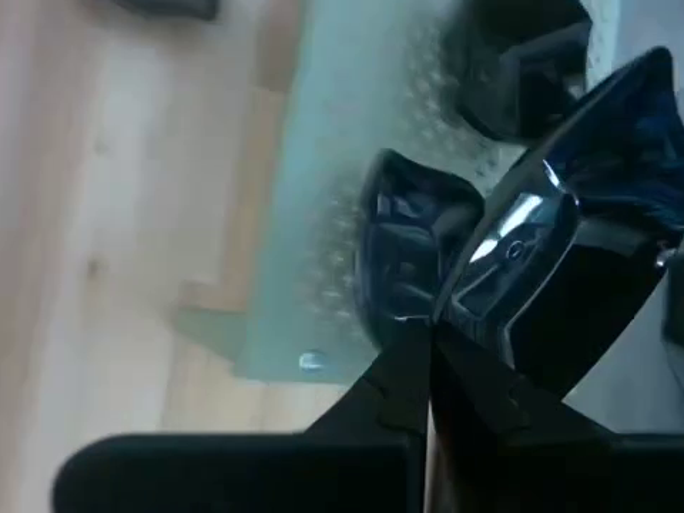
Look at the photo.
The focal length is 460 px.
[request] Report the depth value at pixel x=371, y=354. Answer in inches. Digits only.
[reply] 8.5
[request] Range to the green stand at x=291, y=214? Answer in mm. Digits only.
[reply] 196
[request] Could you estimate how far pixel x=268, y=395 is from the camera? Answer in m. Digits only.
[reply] 0.351
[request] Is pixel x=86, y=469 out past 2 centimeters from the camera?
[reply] yes
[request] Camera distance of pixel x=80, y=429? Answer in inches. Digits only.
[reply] 11.5
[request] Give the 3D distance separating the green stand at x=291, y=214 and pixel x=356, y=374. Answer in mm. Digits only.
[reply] 78
